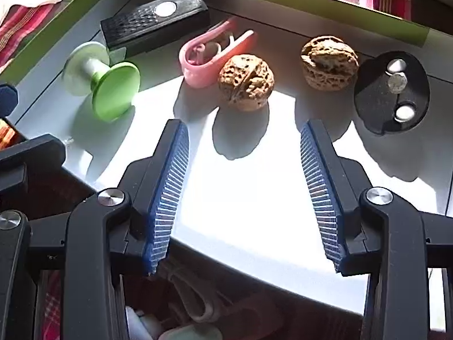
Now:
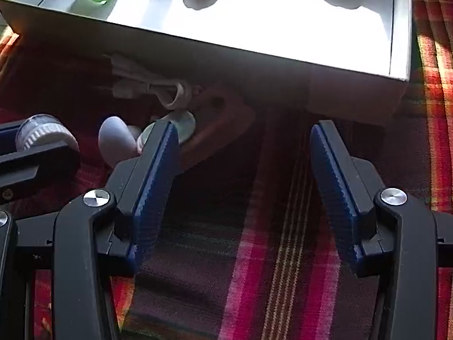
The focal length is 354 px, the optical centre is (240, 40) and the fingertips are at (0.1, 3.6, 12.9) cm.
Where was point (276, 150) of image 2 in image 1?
out of view
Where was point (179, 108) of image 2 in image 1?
[206, 322]
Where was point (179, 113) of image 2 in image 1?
[205, 327]
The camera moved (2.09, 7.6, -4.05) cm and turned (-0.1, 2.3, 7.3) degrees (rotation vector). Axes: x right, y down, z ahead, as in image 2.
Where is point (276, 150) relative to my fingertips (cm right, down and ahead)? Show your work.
Match in image 1: out of view, so can't triangulate
Depth ≈ 14.5 cm
Right of the camera ≈ 1.5 cm
Down from the camera ≈ 4.7 cm
From the fingertips = (right, down, depth) - fingertips = (1.5, 4.7, 14.5) - (0.1, 3.6, 12.9) = (1.4, 1.1, 1.6) cm
Between the fingers? maybe
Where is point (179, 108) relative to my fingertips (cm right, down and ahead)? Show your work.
Match in image 1: (206, 322)
Lens distortion: too large to triangulate
Depth ≈ 13.9 cm
Right of the camera = (x - centre x) × depth / focal length = (179 - 240) × 13.9 / 354 = -2.4 cm
Down from the camera = (y - centre y) × depth / focal length = (108 - 40) × 13.9 / 354 = 2.7 cm
From the fingertips = (right, down, depth) - fingertips = (-2.4, 2.7, 13.9) - (0.1, 3.6, 12.9) = (-2.5, -0.9, 1.0) cm
Between the fingers? maybe
